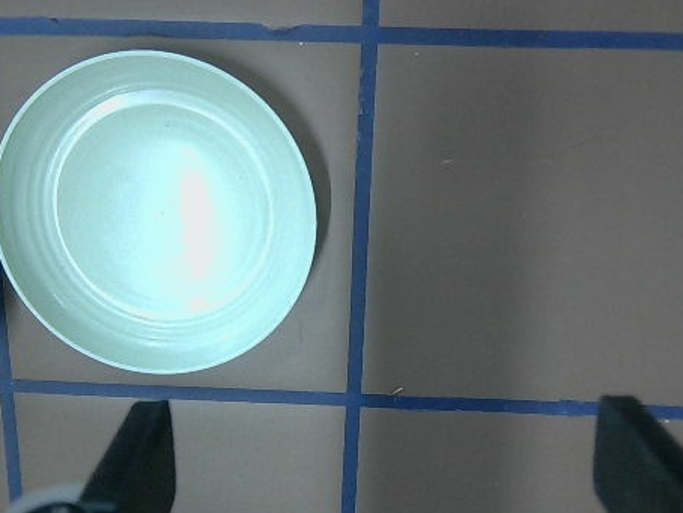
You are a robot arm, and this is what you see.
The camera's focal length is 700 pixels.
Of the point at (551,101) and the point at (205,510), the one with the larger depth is the point at (205,510).
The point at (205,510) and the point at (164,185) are 23.4 centimetres apart.
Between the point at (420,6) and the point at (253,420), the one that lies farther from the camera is the point at (253,420).
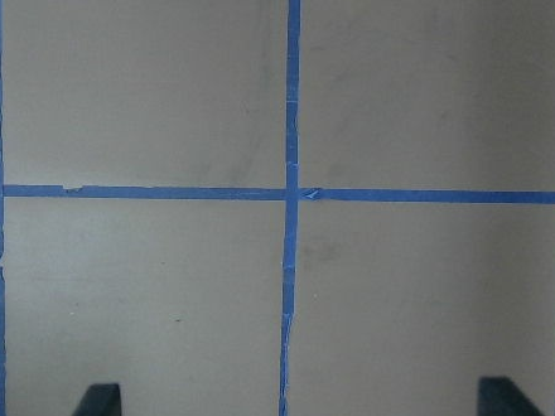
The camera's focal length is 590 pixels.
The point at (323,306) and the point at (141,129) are 21.0 centimetres apart.
